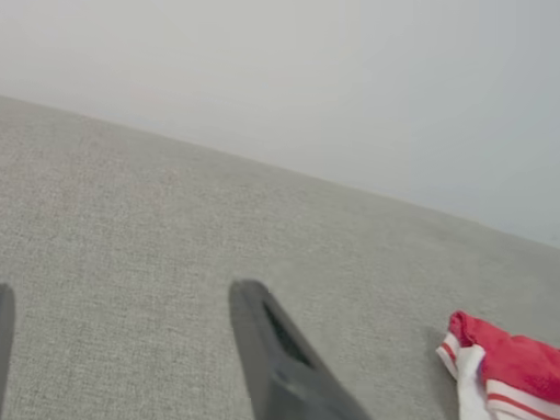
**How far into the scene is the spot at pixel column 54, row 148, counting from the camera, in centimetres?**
39.7

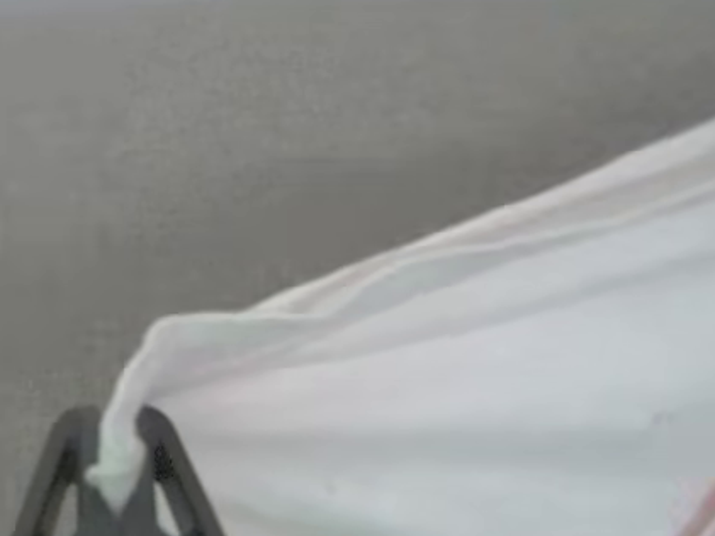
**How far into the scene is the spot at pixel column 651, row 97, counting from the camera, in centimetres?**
37.9

